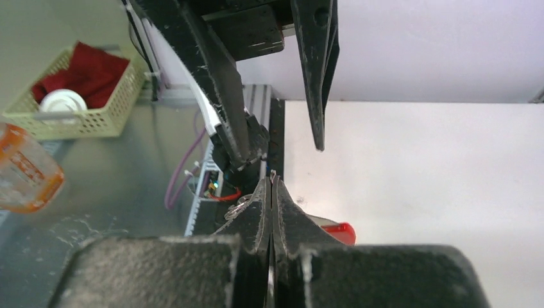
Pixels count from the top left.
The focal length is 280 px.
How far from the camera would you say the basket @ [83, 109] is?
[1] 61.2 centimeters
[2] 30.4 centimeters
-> [1]
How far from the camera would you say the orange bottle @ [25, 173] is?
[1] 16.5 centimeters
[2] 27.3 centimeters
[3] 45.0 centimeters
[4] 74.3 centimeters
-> [3]
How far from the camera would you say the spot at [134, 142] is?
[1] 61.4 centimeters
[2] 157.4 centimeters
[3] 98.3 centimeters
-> [1]
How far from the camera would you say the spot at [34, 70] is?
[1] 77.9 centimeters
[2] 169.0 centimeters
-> [1]
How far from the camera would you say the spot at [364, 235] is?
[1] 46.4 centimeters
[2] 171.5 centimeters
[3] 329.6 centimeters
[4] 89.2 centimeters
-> [1]
